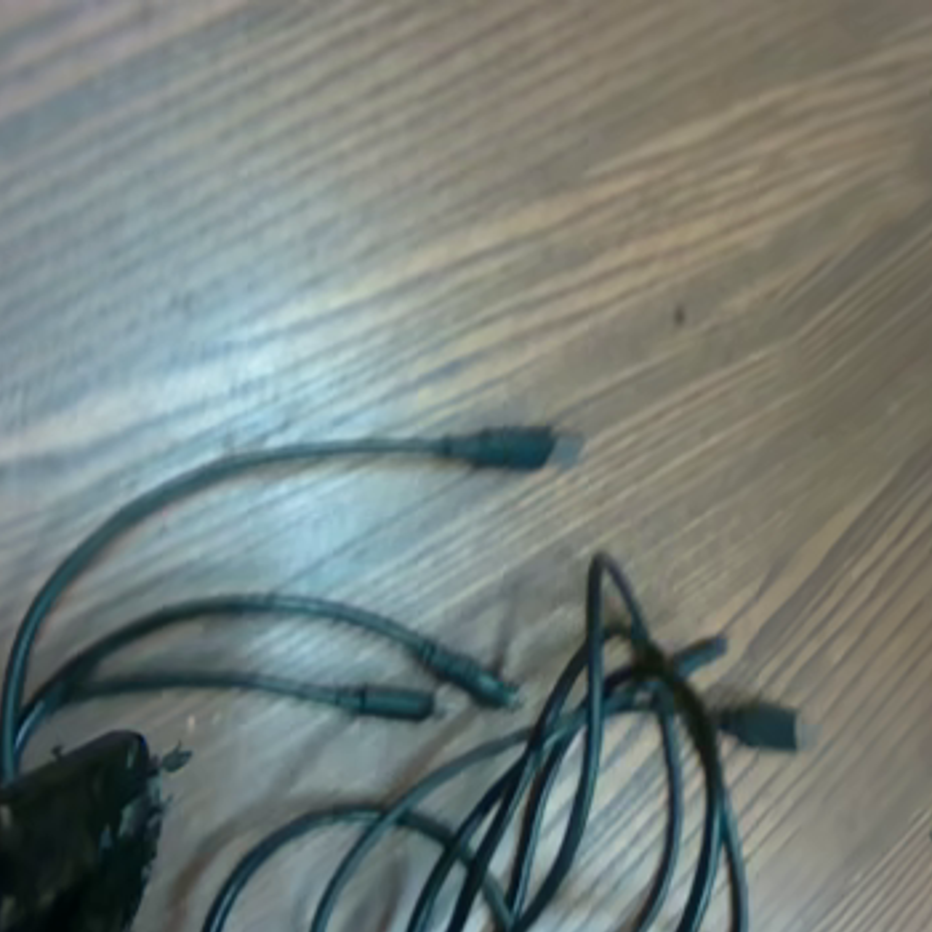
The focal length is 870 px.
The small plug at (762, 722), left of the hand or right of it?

Pretty sure it's right.

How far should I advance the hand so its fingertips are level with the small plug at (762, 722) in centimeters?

17.5 centimeters in the pointing direction.

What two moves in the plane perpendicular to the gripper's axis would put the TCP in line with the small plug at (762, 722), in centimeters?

The gripper should go 6.3 centimeters to the right and 14.7 centimeters down.

